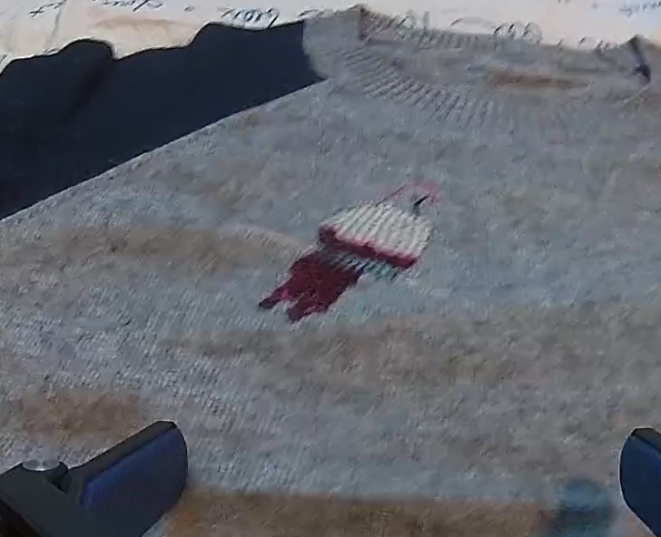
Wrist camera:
- Depth-wise, which is further back, pixel column 330, row 60 or pixel column 230, row 416? Reply in plain English.
- Probably pixel column 330, row 60.
- Depth-wise, which is further back, pixel column 550, row 84 or pixel column 532, row 522? Reply in plain English.
- Probably pixel column 550, row 84.
- Pixel column 158, row 233 — depth? A rough figure will do. Reply in plain English.
- Its depth is about 220 mm.
- how far pixel column 230, row 416 from pixel column 330, row 60
A rough figure will do. Reply in plain English.
- About 194 mm.
- Give me the depth of pixel column 489, row 195. A rough figure will do. Reply in plain English.
- Depth: 240 mm.
